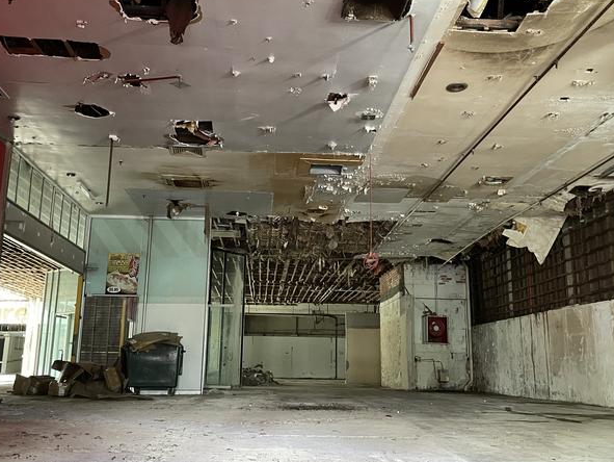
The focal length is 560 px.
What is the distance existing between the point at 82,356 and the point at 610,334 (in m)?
8.35

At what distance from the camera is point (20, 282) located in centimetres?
1467

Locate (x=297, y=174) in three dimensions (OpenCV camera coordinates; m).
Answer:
(-0.13, -0.78, 7.64)

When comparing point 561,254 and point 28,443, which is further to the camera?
point 561,254

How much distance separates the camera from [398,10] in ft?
12.6

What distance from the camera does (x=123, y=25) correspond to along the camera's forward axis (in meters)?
3.97

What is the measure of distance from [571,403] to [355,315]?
14194mm

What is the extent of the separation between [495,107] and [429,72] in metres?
1.10

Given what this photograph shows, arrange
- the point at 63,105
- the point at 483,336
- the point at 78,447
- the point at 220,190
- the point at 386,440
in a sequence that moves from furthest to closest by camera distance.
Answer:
the point at 483,336 > the point at 220,190 > the point at 63,105 > the point at 386,440 > the point at 78,447

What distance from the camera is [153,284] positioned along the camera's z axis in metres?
9.91

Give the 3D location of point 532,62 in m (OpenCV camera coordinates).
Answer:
(1.91, -1.42, 4.75)

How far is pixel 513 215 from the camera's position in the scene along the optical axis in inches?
382

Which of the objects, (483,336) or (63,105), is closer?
(63,105)

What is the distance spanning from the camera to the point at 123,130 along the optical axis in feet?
19.4

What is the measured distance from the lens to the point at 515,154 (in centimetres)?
689

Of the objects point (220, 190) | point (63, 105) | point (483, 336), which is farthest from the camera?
point (483, 336)

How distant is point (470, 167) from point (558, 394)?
4.85 m

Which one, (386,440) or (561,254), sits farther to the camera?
(561,254)

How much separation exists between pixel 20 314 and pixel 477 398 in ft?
64.6

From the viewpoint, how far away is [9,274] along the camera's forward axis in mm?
13329

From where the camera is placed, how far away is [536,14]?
407cm

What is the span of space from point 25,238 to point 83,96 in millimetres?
3251

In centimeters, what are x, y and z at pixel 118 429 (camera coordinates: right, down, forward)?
(-160, 169, 474)
